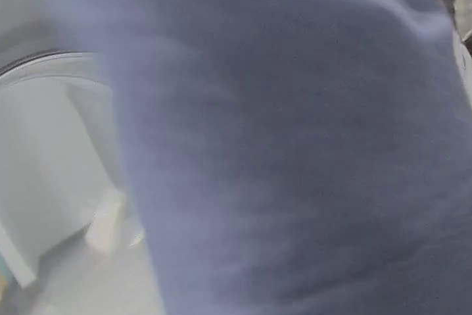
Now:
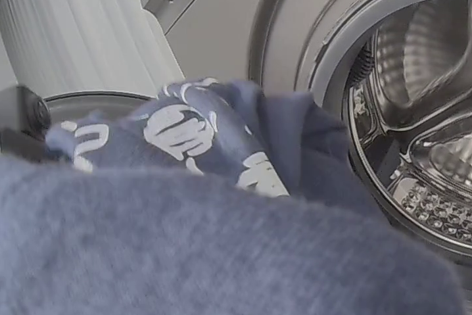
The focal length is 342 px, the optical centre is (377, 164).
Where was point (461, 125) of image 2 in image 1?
out of view
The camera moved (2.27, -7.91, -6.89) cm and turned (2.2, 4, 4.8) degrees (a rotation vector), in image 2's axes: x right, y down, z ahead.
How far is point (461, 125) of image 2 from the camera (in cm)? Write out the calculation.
In image 1: out of view, so can't triangulate
Depth by eye ~ 58.3 cm
